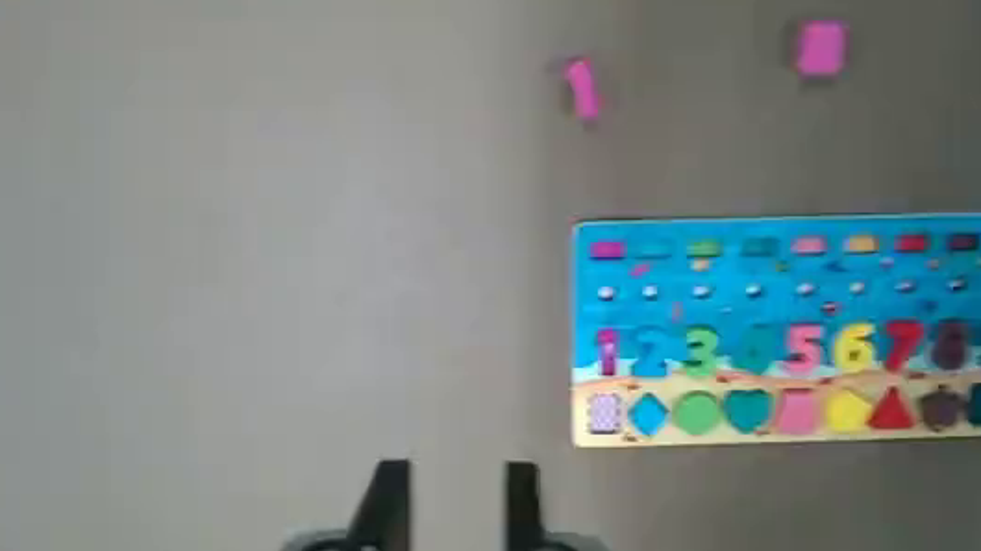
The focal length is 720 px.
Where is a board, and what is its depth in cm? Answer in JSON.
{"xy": [891, 326], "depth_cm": 54.3}
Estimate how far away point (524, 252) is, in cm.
53.0
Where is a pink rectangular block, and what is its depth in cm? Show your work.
Location: (820, 58)
Edges: (821, 21), (821, 76)
Size in the image = 76 - 21 = 55 px
Actual size ≈ 3.6 cm
Distance from the camera = focal length × actual size / size in the image = 720 × 3.6 / 55 = 47.1 cm
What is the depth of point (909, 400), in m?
0.558
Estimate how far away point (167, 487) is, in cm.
57.9
